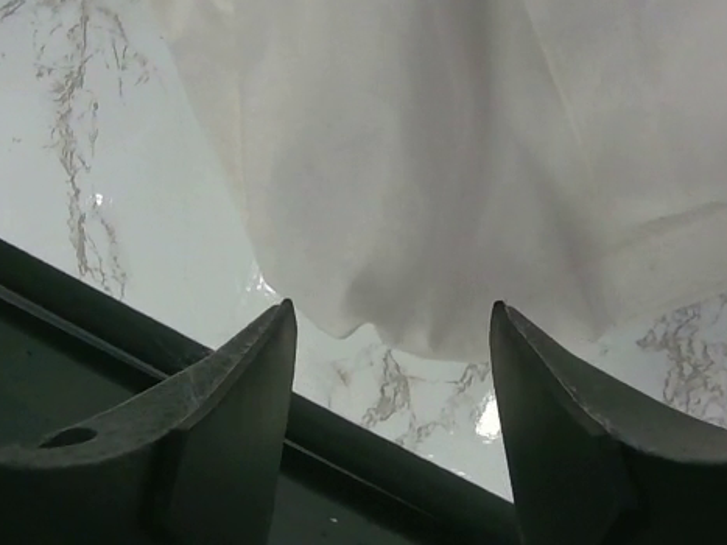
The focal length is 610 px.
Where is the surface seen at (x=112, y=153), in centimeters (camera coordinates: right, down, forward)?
(-10.2, -4.9, 25.2)

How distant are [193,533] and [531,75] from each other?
17.3cm

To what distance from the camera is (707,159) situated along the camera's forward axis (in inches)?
7.46

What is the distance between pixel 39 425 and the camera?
11.64 inches

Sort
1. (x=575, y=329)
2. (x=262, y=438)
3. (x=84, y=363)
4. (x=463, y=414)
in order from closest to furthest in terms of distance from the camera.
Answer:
(x=262, y=438) < (x=575, y=329) < (x=463, y=414) < (x=84, y=363)

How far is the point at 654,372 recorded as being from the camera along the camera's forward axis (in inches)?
8.38

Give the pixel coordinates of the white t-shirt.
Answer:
(433, 94)

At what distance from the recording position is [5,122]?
0.860ft

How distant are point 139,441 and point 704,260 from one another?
190 mm

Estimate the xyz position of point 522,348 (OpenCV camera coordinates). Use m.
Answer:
(0.030, 0.014, 0.114)

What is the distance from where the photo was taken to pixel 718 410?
0.210 meters

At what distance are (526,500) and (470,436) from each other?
13.1 centimetres

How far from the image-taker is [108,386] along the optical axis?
0.281 m

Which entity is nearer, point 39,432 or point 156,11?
point 156,11

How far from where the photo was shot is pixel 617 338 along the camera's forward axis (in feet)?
0.700

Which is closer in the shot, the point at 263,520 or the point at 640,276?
the point at 263,520

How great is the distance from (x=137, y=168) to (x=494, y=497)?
195 millimetres

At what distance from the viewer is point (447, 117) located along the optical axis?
189mm
